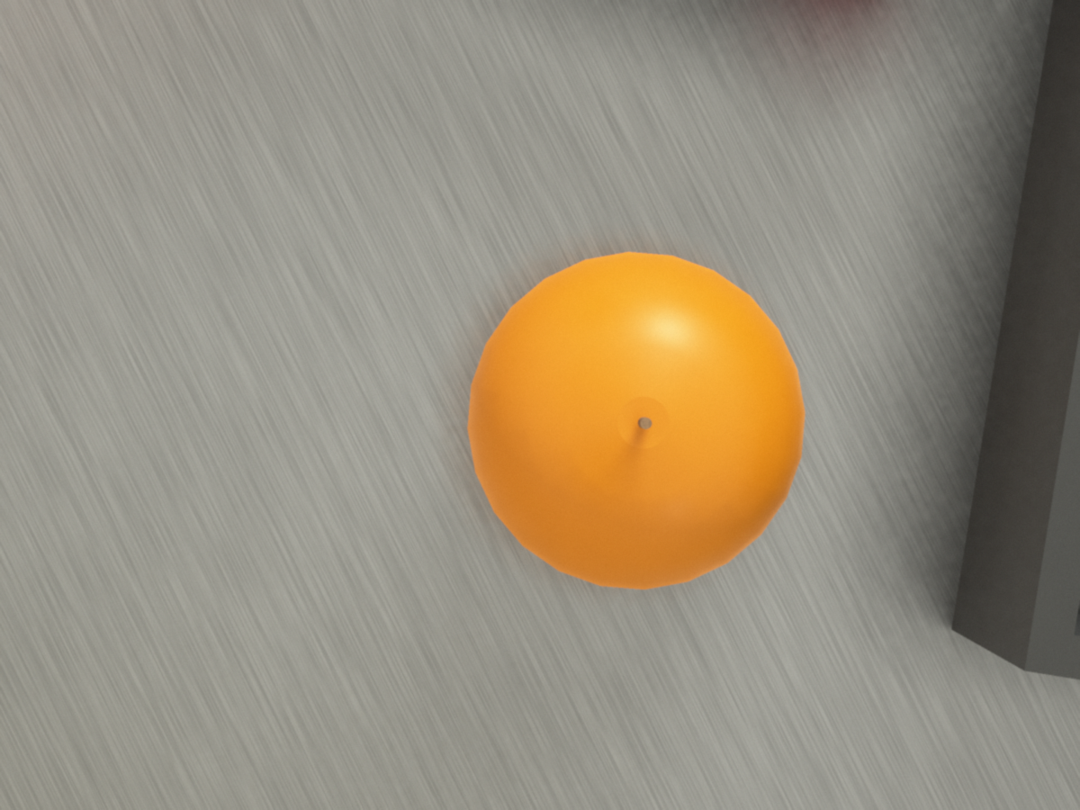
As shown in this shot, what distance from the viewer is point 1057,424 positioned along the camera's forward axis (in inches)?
16.87

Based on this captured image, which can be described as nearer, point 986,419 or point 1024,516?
point 1024,516

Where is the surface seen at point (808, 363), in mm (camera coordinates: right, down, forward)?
(68, -11, 497)

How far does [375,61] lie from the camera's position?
497mm

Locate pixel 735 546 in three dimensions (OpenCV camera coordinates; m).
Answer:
(0.045, 0.032, 0.446)

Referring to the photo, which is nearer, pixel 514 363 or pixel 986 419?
pixel 514 363

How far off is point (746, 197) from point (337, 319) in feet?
0.36

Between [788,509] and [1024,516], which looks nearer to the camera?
[1024,516]

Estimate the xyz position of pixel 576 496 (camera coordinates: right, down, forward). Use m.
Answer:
(0.008, 0.020, 0.430)

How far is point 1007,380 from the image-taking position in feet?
1.58

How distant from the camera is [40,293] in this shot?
497mm

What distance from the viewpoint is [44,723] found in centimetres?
49.8

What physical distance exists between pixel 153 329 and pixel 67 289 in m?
0.02

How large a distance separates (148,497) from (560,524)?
121 mm

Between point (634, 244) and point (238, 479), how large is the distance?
11.7cm

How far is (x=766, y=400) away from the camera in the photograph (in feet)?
1.43

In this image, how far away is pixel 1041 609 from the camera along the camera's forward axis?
423mm

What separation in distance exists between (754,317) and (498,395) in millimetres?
61

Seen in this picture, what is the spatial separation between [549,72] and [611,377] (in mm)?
107

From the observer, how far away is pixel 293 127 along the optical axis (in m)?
0.50

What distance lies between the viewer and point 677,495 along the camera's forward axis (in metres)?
0.43
